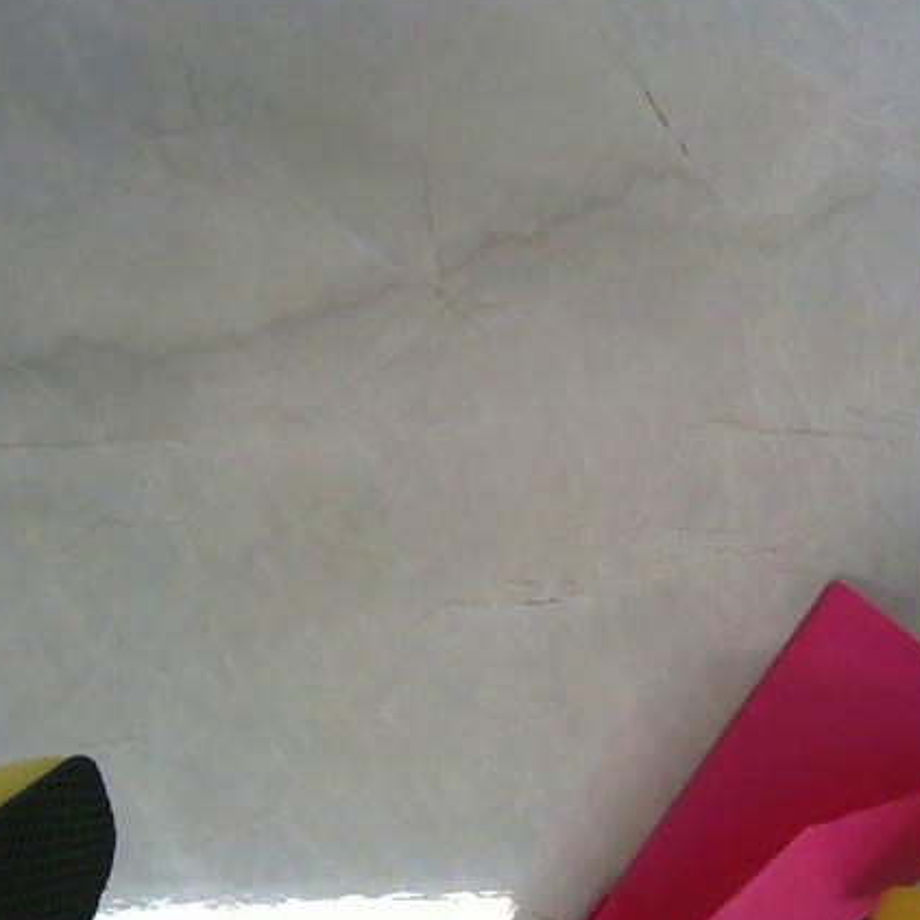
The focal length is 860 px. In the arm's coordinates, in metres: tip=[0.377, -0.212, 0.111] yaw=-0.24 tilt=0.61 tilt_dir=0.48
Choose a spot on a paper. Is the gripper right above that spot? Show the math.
Paper: pixel (757, 855)
Spot straight below the gripper: (316, 627)
Gap right in the picture ≈ 0.100 m
Gap up in the picture ≈ -0.064 m
Picture right, in the arm's axes = (cos(yaw), sin(yaw)) = (cos(-0.24), sin(-0.24)) = (0.971, -0.238)
Picture up, in the arm's axes = (-sin(yaw), cos(yaw)) = (0.238, 0.971)
Move = gap right × picture right + gap up × picture up = 0.100 × (0.971, -0.238) + (-0.064) × (0.238, 0.971) = (0.082, -0.086) m
Target = tip + move = (0.377, -0.212) + (0.082, -0.086) = (0.459, -0.298) m
Distance to move = √(0.082² + (-0.086)²) = 0.119 m
Lined up (within 0.02 m)? 0.119 ≥ 0.02, so no
